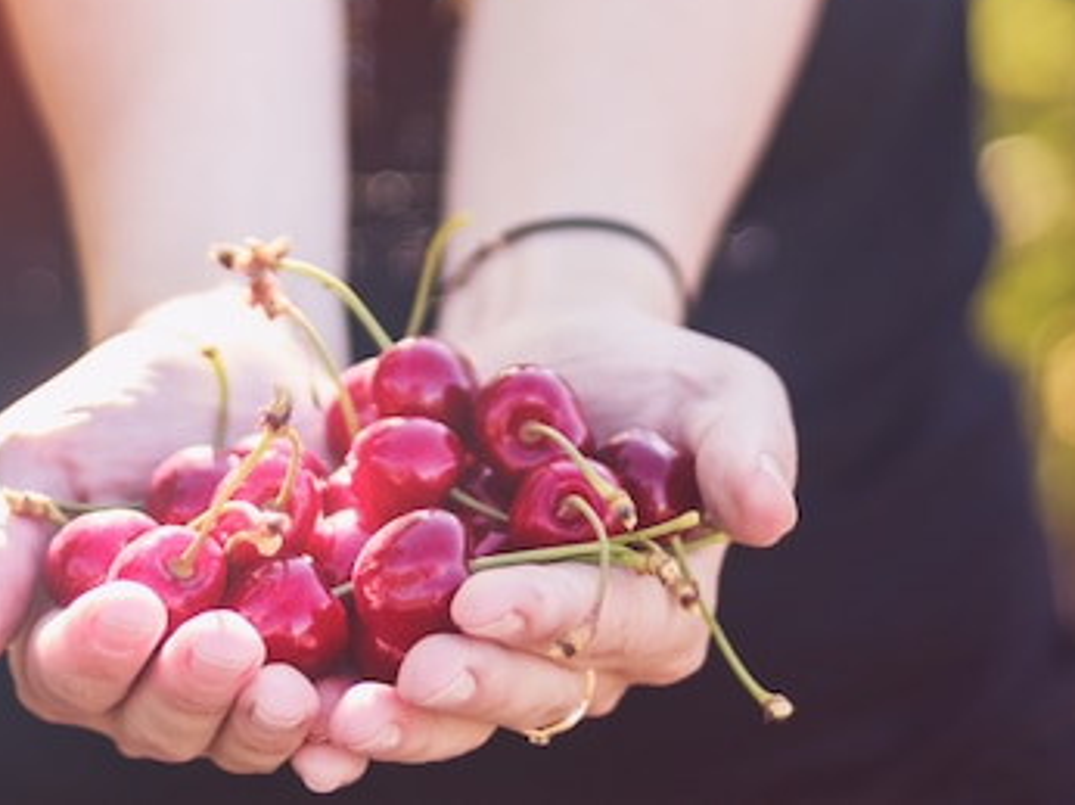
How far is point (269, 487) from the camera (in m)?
0.921
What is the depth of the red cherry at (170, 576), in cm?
88.5
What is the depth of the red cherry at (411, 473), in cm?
91.8
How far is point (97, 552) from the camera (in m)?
0.894
